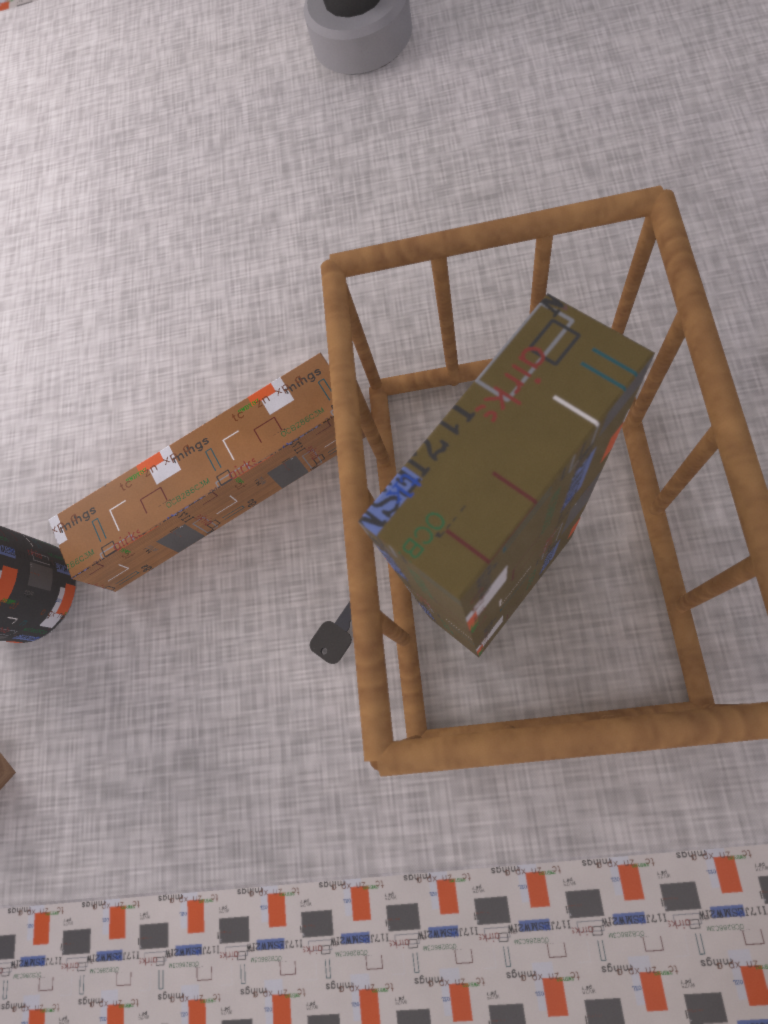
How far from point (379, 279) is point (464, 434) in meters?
0.302

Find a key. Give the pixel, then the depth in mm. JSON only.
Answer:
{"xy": [333, 638], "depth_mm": 368}

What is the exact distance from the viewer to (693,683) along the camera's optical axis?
1.052ft

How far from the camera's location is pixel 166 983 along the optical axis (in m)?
1.144

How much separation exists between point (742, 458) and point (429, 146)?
0.360 metres

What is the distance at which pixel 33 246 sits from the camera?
506mm

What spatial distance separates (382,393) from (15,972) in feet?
4.672

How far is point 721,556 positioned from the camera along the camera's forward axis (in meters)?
0.348

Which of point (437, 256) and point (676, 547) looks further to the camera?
point (676, 547)

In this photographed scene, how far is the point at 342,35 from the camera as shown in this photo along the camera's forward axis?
1.545 ft

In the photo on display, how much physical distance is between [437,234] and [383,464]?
13.8 cm

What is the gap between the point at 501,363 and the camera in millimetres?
180

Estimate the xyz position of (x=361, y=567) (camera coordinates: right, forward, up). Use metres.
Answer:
(-0.009, 0.243, -0.022)

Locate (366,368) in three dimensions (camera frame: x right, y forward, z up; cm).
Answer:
(-1.0, 37.6, 8.6)

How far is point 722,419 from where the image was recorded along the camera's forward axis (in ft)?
0.780

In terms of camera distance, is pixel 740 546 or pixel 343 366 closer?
pixel 343 366

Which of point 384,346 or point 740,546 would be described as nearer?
point 740,546

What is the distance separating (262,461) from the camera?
0.363 m
